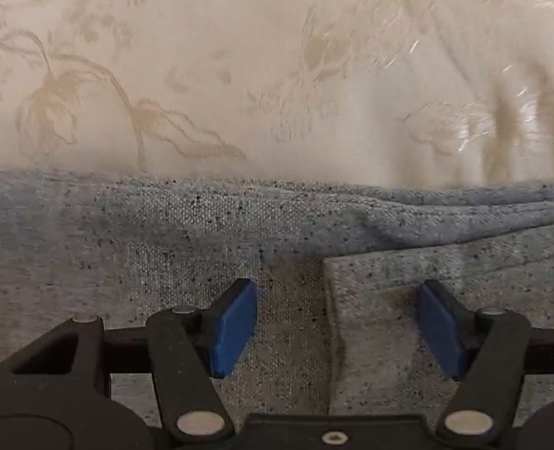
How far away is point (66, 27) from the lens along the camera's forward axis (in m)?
0.236

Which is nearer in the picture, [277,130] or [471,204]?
[471,204]

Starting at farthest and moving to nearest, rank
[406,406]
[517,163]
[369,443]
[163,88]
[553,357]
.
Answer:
1. [163,88]
2. [517,163]
3. [406,406]
4. [553,357]
5. [369,443]

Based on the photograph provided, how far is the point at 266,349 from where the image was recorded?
0.514 feet

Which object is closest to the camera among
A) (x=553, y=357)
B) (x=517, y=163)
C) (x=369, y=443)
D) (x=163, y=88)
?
(x=369, y=443)

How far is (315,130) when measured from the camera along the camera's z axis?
19.3cm

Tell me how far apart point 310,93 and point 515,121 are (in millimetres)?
96

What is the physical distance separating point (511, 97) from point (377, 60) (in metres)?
0.067

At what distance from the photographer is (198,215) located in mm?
156

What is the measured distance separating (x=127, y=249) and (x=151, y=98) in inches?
3.30

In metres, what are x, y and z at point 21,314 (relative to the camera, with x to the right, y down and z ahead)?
(-0.112, 0.040, 0.173)

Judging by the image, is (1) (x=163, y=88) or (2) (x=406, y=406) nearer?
(2) (x=406, y=406)

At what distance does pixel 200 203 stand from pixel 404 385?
93 mm

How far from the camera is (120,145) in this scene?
0.204m

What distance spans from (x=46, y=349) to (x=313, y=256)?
3.58 inches

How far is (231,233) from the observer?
155 millimetres

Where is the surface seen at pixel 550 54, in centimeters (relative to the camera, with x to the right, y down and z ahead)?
(13.8, -8.6, 19.0)

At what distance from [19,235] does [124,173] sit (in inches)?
2.22

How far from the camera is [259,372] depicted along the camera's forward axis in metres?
0.157

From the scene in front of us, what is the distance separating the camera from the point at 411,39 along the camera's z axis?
202 mm

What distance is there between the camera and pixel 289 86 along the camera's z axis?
7.95 inches

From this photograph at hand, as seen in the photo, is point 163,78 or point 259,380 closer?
point 259,380

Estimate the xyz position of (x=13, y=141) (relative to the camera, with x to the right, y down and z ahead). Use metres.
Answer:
(-0.145, -0.041, 0.215)
